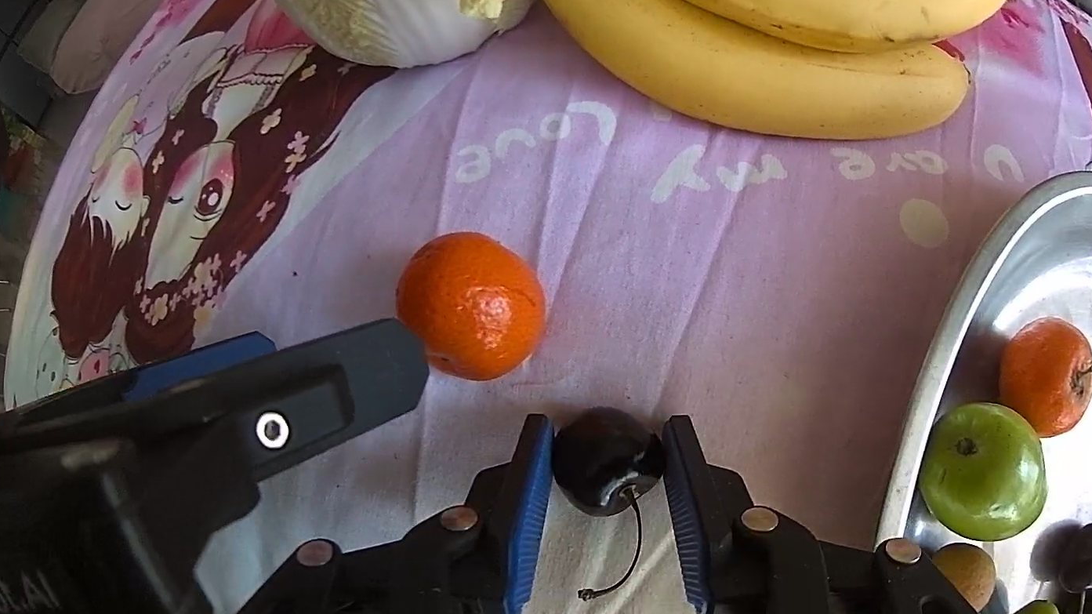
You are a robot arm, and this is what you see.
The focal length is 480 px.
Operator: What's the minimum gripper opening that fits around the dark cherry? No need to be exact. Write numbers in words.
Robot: Twenty-six millimetres
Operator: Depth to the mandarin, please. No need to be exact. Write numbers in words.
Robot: One hundred eight millimetres
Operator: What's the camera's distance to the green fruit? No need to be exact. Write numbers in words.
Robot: Eighty-two millimetres
